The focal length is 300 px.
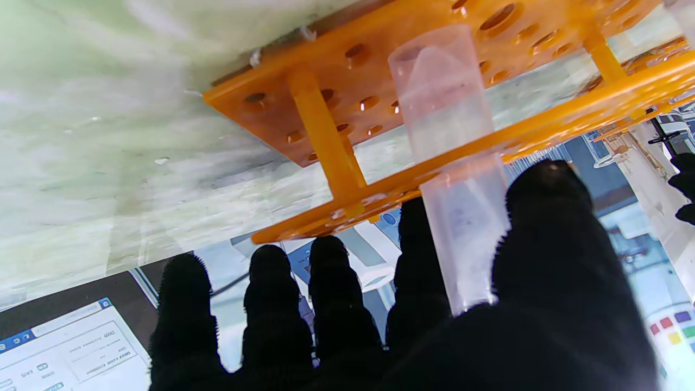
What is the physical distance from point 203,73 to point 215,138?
0.141 ft

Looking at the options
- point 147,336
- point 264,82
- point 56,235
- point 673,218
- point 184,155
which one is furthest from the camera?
point 673,218

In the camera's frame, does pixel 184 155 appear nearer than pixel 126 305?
Yes

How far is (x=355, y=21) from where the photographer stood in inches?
3.48

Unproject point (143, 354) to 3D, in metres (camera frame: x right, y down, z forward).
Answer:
(-0.280, 0.219, 0.405)

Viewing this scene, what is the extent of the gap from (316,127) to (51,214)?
142 millimetres

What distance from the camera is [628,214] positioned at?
39.48 inches

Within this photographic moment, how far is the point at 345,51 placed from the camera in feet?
0.31

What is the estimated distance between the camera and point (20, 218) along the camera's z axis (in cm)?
13.1

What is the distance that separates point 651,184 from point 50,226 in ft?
10.43

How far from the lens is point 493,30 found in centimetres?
11.4

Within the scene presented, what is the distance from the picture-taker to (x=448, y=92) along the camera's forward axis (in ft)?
0.32

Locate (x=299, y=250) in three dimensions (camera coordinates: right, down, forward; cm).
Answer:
(-8.4, 9.9, 54.0)

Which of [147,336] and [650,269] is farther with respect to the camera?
[650,269]

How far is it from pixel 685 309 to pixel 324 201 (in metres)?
1.35

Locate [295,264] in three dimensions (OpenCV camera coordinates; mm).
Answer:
(-89, 121, 528)

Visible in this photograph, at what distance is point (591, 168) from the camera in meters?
1.03

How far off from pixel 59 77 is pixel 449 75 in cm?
10.8

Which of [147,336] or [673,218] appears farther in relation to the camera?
[673,218]

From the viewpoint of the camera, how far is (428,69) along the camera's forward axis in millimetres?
97

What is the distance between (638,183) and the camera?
6.921ft

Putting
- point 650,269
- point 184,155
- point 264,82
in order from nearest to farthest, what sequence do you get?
point 264,82 → point 184,155 → point 650,269

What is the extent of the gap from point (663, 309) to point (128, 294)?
1502 mm
